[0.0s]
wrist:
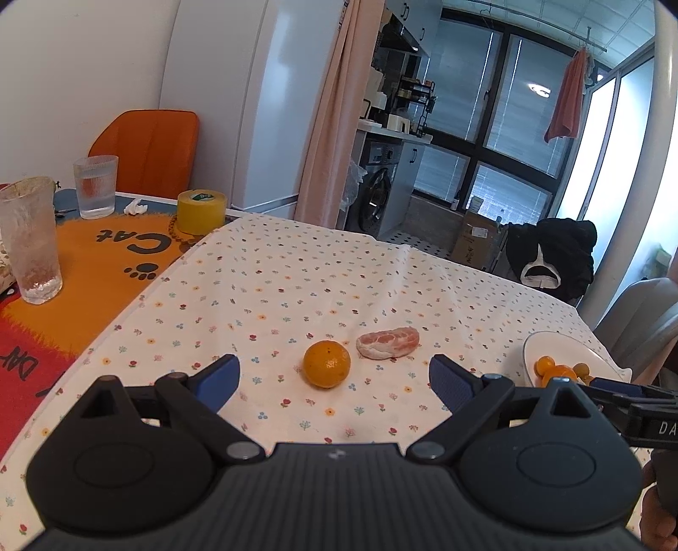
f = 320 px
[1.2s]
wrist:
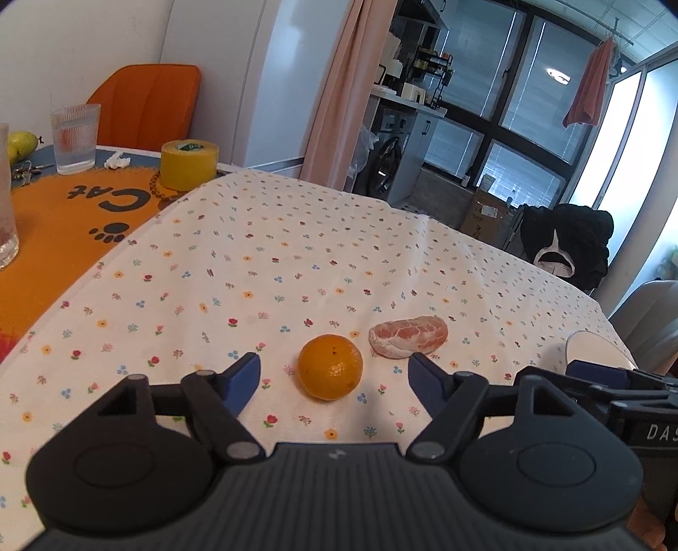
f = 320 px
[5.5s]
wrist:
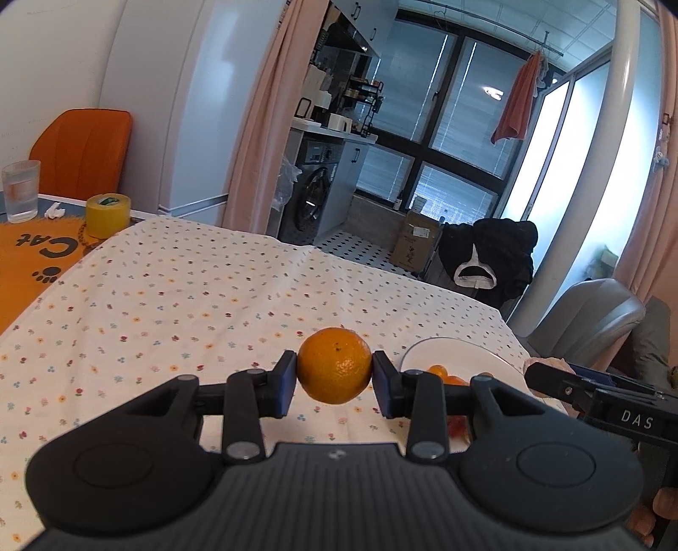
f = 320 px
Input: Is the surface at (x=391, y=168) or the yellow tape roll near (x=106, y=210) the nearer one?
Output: the yellow tape roll near (x=106, y=210)
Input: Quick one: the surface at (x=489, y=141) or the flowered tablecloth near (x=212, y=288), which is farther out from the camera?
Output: the surface at (x=489, y=141)
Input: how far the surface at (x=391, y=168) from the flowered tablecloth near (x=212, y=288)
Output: 267.9 centimetres
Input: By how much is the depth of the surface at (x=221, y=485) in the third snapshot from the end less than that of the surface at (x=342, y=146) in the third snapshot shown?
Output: 196.9 centimetres
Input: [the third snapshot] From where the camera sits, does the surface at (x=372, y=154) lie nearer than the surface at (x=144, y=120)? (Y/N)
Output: N
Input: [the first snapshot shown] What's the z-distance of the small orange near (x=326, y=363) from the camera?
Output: 24.3 centimetres
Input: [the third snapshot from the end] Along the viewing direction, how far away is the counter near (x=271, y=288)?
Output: 36.2 centimetres
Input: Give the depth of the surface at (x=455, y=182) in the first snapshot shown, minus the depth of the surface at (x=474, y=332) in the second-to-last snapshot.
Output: 236.5 centimetres
